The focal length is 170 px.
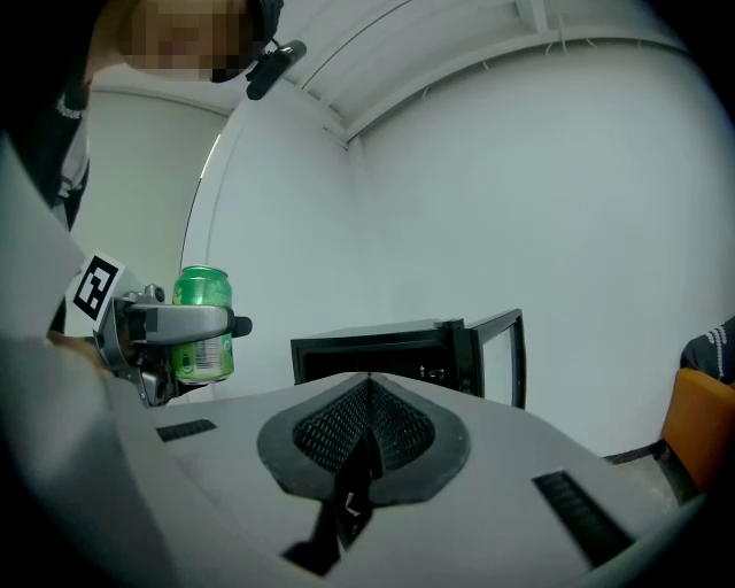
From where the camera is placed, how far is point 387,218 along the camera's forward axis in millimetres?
1160

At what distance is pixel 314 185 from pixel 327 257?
1.691 ft

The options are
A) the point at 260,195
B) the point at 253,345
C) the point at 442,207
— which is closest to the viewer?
the point at 253,345

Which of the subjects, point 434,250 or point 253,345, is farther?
point 434,250

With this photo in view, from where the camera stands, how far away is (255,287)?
0.675 m

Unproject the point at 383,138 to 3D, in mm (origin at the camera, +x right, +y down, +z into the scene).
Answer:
(125, -1316, 1197)

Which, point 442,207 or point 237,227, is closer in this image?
point 237,227

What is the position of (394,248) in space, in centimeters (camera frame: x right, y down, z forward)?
(17.3, -28.7, 112.7)

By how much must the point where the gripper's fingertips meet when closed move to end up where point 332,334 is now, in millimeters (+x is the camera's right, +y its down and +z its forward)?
(-87, 60, 333)

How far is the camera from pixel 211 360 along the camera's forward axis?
0.130 m

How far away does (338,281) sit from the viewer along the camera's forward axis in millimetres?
1047

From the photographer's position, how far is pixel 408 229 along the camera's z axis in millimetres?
1074

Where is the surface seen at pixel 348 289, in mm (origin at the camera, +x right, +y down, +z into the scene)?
(-127, -11, 1100)

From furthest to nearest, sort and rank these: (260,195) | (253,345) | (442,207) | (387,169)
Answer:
(387,169)
(442,207)
(260,195)
(253,345)

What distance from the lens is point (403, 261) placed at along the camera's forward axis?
1092 mm

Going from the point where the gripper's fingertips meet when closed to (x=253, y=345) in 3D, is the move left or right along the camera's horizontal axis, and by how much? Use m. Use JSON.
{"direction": "left", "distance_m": 0.470}

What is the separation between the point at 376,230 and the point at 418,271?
17.47 inches

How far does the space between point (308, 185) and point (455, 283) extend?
1.082m

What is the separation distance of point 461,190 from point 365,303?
946mm

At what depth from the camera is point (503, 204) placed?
71.5 cm

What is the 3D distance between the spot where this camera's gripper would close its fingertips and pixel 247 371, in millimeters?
729

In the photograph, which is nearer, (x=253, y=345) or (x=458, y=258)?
(x=253, y=345)

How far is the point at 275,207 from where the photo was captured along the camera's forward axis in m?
0.793

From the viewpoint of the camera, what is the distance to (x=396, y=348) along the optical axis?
13.27 inches

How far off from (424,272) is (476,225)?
0.397 meters

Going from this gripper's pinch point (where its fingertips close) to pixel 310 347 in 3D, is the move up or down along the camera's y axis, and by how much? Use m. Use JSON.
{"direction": "down", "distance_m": 0.079}

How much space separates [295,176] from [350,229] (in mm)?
518
